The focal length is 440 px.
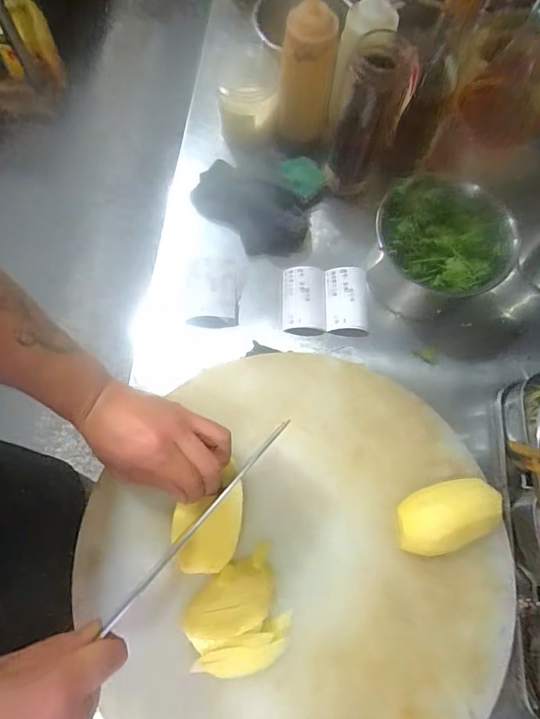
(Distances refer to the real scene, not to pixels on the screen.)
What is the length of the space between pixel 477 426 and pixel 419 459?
0.13 metres

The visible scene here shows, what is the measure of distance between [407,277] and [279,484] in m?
0.26

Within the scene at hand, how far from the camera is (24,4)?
1.58m

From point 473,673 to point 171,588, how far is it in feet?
0.93

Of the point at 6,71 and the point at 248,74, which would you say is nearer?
the point at 248,74

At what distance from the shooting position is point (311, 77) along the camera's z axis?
503 mm

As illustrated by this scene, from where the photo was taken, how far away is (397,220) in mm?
489

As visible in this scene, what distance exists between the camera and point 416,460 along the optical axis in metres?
0.44

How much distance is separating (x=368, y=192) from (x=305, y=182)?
3.53 inches

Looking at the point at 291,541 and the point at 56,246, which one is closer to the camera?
the point at 291,541

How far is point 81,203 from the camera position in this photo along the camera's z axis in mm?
1537

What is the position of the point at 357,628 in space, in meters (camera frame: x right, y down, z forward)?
(0.080, 0.248, 0.405)

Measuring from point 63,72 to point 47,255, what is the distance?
86.1 centimetres

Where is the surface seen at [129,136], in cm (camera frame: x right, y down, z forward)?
(-56.3, -89.9, 176.6)

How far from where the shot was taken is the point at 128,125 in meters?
1.81

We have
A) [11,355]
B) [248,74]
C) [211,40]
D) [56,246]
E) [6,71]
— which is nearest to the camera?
[11,355]

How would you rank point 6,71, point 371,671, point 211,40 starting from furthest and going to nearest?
point 6,71 → point 211,40 → point 371,671

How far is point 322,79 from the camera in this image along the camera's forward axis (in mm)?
501

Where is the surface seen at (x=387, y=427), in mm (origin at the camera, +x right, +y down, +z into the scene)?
(122, 71, 457)

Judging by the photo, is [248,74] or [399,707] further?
[248,74]

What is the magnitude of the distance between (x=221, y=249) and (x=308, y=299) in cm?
12.8

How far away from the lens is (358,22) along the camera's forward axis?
470 millimetres

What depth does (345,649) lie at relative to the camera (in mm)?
402
